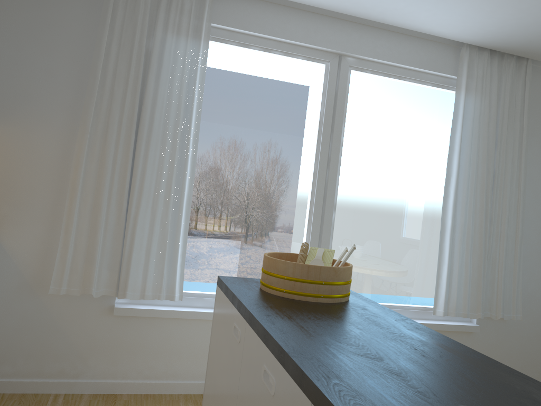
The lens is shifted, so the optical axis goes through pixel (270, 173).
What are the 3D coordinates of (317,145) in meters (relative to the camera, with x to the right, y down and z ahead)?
(0.34, -0.20, 3.45)

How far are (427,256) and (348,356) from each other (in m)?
2.74

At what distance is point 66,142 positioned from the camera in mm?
2908

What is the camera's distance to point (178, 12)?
3.05 m

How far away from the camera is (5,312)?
9.15 feet

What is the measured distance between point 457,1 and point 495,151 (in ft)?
4.34

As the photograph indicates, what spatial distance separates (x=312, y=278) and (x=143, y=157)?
1.59 metres

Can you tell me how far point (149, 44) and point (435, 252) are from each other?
2636mm

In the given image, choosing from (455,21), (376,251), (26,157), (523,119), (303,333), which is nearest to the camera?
(303,333)

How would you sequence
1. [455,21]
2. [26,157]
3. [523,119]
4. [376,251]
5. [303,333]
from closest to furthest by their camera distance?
[303,333] < [26,157] < [455,21] < [376,251] < [523,119]

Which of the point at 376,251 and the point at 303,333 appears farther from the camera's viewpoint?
the point at 376,251

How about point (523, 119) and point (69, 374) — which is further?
point (523, 119)

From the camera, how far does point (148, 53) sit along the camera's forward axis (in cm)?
303

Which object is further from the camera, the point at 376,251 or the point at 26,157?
the point at 376,251

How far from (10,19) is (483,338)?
4048 millimetres

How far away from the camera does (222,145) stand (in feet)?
10.7

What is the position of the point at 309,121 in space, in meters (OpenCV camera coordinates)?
(0.29, -0.38, 3.45)

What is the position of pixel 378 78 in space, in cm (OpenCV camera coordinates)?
(83, -73, 361)

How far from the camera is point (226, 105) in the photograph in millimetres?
3284

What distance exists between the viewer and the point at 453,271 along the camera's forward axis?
3.57m

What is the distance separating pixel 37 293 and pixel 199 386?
3.91ft

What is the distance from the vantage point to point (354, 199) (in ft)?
11.6

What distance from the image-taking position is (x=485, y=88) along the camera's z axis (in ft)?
12.1
